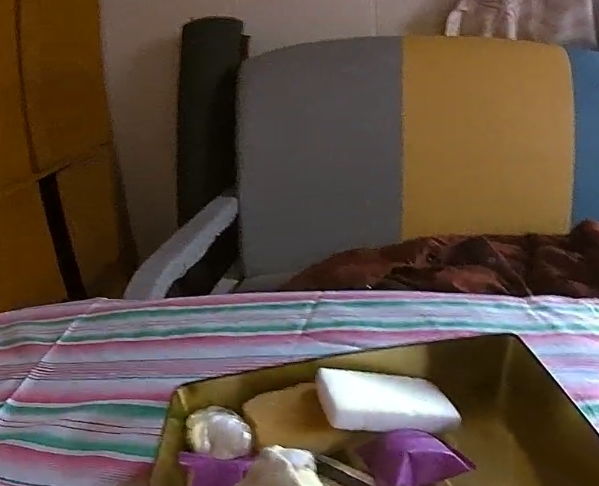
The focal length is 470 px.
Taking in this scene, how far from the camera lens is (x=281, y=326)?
504 mm

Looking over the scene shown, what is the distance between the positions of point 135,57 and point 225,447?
1342mm

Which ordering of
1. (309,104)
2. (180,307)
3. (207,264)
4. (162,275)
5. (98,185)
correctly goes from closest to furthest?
1. (180,307)
2. (162,275)
3. (309,104)
4. (207,264)
5. (98,185)

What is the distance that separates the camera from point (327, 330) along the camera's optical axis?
0.480m

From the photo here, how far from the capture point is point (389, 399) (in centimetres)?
30.7

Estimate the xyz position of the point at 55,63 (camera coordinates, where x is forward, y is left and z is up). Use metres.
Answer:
(1.100, 0.673, 0.525)

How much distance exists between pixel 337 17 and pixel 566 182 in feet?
2.421

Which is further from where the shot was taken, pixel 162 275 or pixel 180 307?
pixel 162 275

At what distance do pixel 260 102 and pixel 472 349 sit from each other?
870 millimetres

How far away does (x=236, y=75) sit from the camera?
3.709ft

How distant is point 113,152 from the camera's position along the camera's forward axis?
1.410 metres

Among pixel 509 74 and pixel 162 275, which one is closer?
pixel 162 275

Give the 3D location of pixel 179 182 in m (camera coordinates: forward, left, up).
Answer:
(1.240, 0.324, 0.172)

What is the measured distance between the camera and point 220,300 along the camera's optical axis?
58.4 centimetres

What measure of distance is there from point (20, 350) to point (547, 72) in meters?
1.114

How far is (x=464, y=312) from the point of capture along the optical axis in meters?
0.484

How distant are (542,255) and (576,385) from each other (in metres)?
0.524

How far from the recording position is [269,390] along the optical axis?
1.151 feet

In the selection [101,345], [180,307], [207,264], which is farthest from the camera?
[207,264]

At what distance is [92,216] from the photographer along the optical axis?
1275mm

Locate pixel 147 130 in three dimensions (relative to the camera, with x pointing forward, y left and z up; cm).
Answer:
(140.4, 47.9, 36.9)

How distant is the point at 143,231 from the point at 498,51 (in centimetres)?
116.4

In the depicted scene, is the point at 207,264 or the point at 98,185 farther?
the point at 98,185
